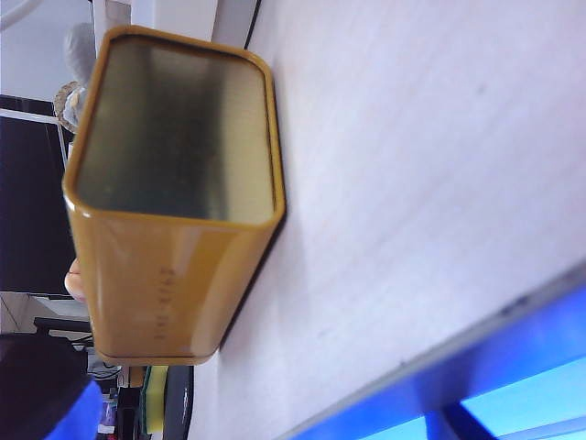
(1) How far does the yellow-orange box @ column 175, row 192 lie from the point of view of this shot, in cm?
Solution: 11.8 cm
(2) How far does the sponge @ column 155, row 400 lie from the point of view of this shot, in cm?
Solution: 63.7 cm
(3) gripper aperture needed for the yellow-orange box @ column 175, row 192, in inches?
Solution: 2.4 in
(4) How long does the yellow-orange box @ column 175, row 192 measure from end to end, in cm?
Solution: 15.6 cm
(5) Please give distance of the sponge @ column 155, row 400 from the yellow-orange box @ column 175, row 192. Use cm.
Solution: 62.0 cm
